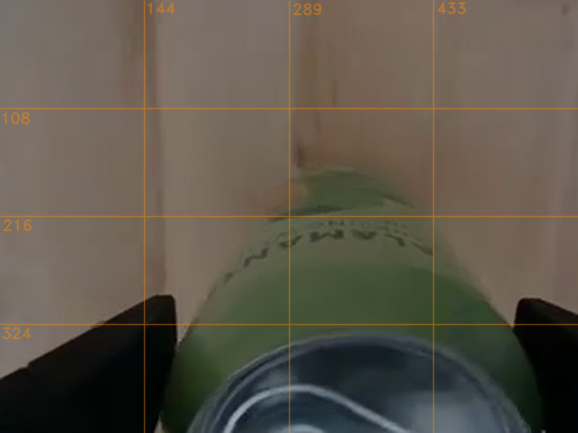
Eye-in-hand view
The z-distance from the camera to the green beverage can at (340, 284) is 3 inches.
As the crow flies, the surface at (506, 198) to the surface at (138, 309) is 6 inches.
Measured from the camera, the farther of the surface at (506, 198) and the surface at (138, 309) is the surface at (506, 198).
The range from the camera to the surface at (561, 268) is 8 inches.
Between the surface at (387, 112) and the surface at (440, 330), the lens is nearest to the surface at (440, 330).
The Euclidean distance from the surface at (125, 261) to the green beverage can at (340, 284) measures 5 inches.
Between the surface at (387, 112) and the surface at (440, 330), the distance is 5 inches.
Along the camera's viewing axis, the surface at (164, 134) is 8 inches out.
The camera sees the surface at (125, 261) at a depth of 8 inches.
